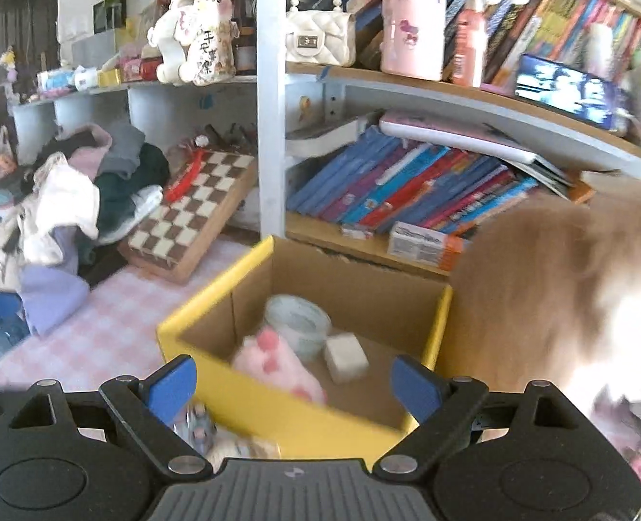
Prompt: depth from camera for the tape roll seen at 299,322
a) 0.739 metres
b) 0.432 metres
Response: b) 0.432 metres

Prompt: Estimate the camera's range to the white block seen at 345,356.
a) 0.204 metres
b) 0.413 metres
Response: b) 0.413 metres

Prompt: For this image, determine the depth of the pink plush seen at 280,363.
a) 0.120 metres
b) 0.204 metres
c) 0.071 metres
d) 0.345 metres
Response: d) 0.345 metres

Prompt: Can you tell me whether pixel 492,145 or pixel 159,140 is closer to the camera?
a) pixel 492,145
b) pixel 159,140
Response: a) pixel 492,145

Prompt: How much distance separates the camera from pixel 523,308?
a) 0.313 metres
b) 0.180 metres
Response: a) 0.313 metres

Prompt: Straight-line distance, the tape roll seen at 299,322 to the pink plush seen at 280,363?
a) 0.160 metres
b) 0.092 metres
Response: b) 0.092 metres

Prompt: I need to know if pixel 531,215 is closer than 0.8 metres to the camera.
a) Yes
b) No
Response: a) Yes

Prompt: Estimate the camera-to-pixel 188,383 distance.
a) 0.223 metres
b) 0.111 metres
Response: b) 0.111 metres

